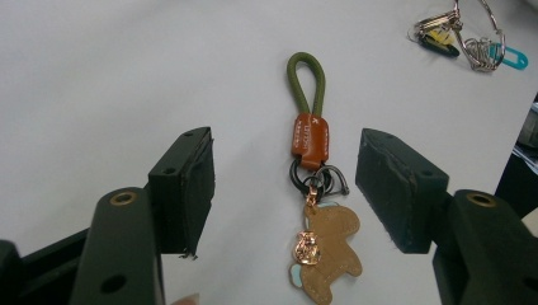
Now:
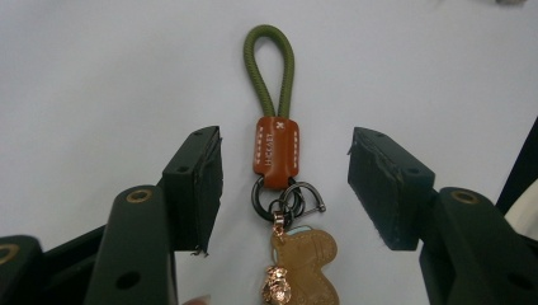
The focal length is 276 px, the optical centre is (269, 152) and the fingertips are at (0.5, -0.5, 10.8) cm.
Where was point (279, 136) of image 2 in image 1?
[314, 129]
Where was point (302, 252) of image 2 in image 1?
[330, 223]
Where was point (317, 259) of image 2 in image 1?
[343, 231]
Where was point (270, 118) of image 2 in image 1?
[308, 115]
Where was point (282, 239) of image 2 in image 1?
[314, 208]
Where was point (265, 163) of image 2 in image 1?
[303, 147]
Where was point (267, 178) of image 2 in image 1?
[304, 158]
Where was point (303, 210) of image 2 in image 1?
[331, 189]
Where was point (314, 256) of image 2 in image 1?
[340, 227]
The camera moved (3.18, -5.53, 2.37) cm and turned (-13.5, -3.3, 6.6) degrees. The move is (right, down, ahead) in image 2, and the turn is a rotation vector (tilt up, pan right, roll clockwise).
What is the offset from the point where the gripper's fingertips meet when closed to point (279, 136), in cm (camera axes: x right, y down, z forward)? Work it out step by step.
Match in image 1: (314, 129)
Lens distortion: small
With the camera's turn undone = (314, 129) rotated by (13.5, 3.3, -6.6) degrees = (326, 54)
Parallax in y = 54 − 136 = -82 px
Pixels from centre = 54 − 152 = -98 px
Depth = (focal length × move down − pixels from centre × move ahead) / parallax = (276 × (-5.53) − (-98) × 2.37) / (-82) = (-1526.28 − (-232.26)) / (-82) = -1294.02 / (-82) = 15.8 cm
Right of the camera = (x − centre x) × depth / focal length = (279 − 269) × 15.8 / 276 = 0.6 cm
Down from the camera = (y − centre y) × depth / focal length = (136 − 152) × 15.8 / 276 = -0.9 cm
Offset = (right, down, depth) − fingertips = (0.6, -0.9, 15.8) − (0.5, -0.5, 10.8) = (0.1, -0.4, 5.0) cm
Between the fingers? no
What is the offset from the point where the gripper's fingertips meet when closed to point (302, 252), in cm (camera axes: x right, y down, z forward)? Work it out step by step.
Match in image 1: (330, 223)
Lens distortion: small
With the camera's turn undone = (330, 223) rotated by (13.5, 3.3, -6.6) degrees = (349, 149)
Parallax in y = 149 − 252 = -103 px
Pixels from centre = 149 − 152 = -3 px
Depth = (focal length × move down − pixels from centre × move ahead) / parallax = (276 × (-5.53) − (-3) × 2.37) / (-103) = (-1526.28 − (-7.11)) / (-103) = -1519.17 / (-103) = 14.7 cm
Right of the camera = (x − centre x) × depth / focal length = (302 − 269) × 14.7 / 276 = 1.8 cm
Down from the camera = (y − centre y) × depth / focal length = (252 − 152) × 14.7 / 276 = 5.3 cm
Offset = (right, down, depth) − fingertips = (1.8, 5.3, 14.7) − (0.5, -0.5, 10.8) = (1.3, 5.8, 3.9) cm
Between the fingers? no
